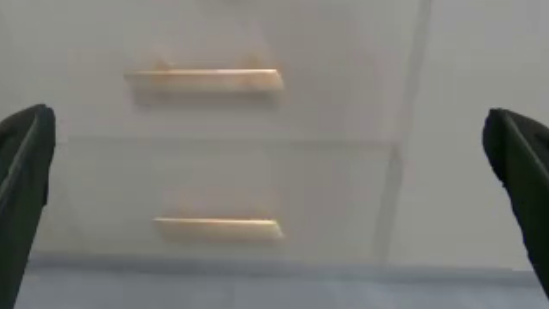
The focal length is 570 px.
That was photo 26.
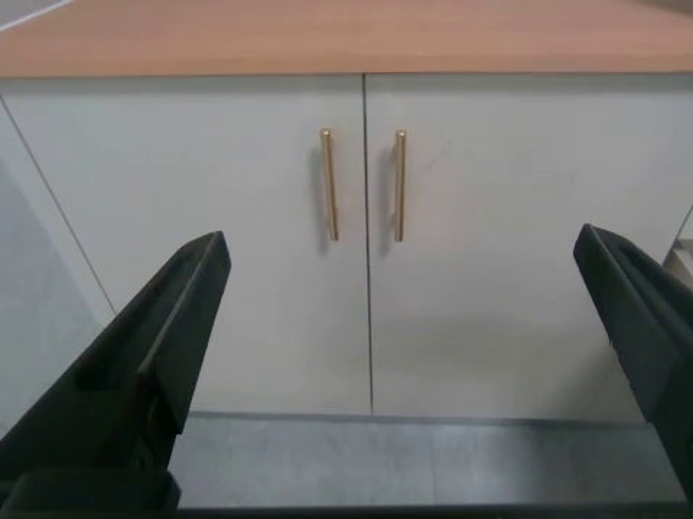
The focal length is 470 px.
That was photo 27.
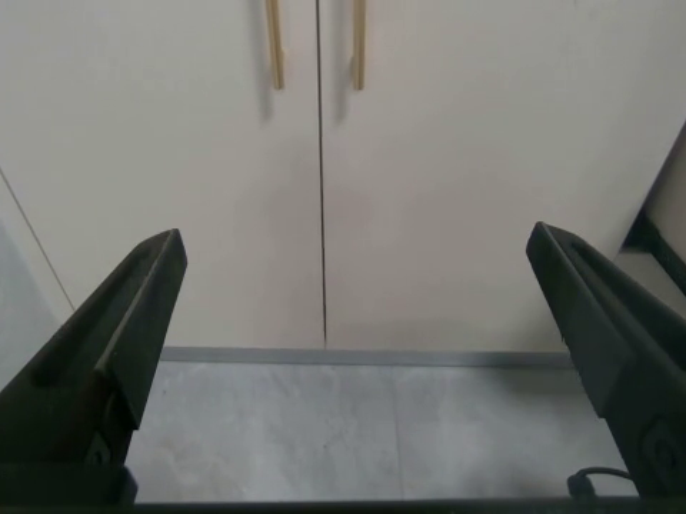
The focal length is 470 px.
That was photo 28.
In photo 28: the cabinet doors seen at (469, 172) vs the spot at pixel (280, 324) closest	cabinet doors seen at (469, 172)
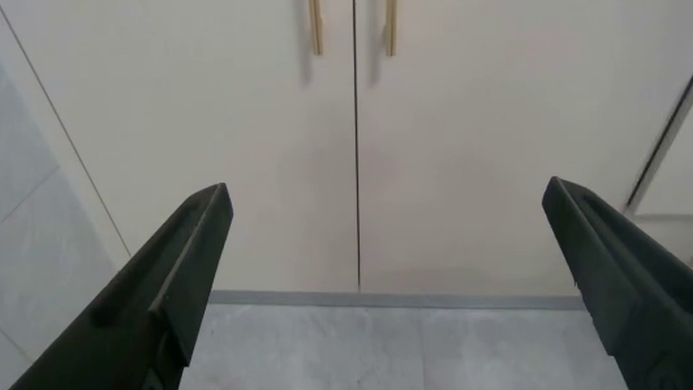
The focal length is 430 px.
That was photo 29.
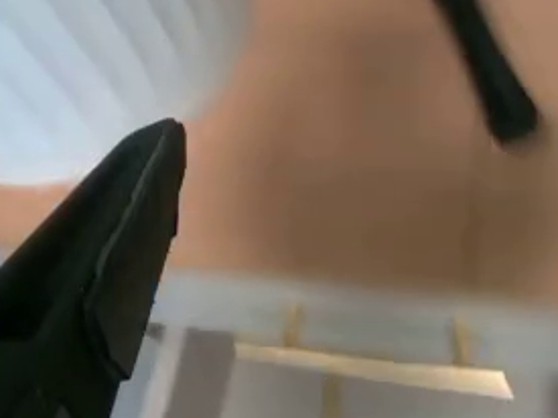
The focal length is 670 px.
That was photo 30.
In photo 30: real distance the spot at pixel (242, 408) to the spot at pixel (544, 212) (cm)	43.8
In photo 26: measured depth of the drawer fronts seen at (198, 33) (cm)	51.8
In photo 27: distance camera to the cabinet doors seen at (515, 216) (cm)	57.3
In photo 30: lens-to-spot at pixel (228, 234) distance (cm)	27.7
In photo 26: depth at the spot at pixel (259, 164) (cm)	62.2
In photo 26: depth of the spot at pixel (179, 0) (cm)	49.6
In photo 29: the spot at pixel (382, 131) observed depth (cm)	55.6
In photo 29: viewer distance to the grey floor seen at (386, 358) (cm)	76.9
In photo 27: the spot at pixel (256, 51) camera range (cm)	47.1
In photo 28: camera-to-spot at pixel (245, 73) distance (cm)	47.7
